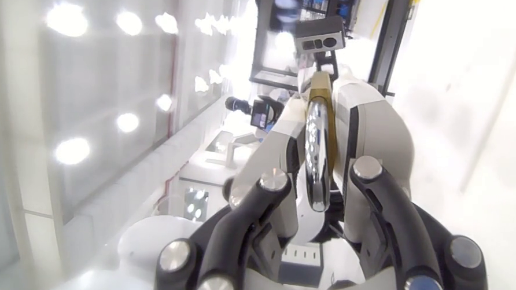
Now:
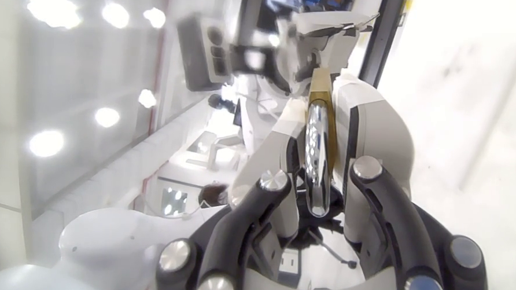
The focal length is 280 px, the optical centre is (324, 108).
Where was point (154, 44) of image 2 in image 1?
[167, 49]
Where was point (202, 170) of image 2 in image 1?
[221, 169]
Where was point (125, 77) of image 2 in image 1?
[142, 83]
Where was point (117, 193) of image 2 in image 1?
[142, 195]
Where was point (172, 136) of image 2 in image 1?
[190, 138]
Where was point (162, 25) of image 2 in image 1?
[174, 29]
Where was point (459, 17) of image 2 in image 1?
[459, 32]
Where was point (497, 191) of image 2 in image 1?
[493, 191]
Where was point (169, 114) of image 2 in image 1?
[186, 116]
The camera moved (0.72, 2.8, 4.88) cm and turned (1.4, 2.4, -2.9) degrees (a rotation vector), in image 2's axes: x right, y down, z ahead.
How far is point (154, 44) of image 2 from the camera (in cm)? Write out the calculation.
Same point in image 1: (167, 49)
Lens distortion: small
Corrected for the turn = (167, 49) rotated by (-1.4, -2.4, 2.9) degrees = (155, 46)
Parallax in y = 46 - 44 = 2 px, too small to triangulate
Depth ≈ 486.9 cm
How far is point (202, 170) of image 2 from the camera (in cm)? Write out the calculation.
Same point in image 1: (221, 169)
Lens distortion: small
Corrected for the turn = (221, 169) rotated by (-1.4, -2.4, 2.9) degrees = (204, 172)
Parallax in x = 204 - 202 = 2 px, too small to triangulate
Depth ≈ 528.5 cm
